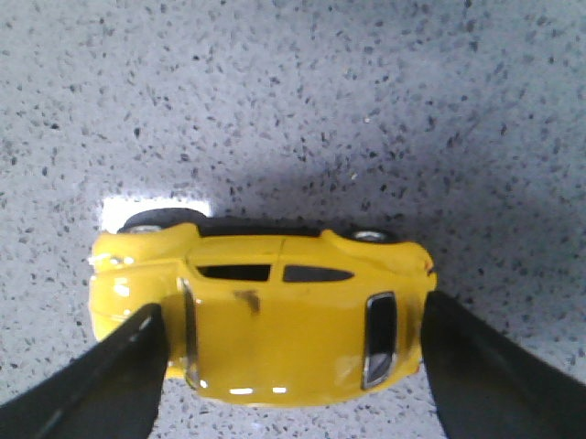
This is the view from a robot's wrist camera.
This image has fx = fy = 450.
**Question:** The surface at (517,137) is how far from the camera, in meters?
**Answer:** Depth: 0.136 meters.

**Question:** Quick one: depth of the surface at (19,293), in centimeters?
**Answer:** Roughly 15.5 centimeters from the viewpoint.

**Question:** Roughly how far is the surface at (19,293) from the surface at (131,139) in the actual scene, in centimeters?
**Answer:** Somewhere around 6.7 centimeters.

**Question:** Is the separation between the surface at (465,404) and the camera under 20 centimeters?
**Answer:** yes

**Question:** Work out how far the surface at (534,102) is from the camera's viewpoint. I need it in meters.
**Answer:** I'd estimate 0.134 meters.

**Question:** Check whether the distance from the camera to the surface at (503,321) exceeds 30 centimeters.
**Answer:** no

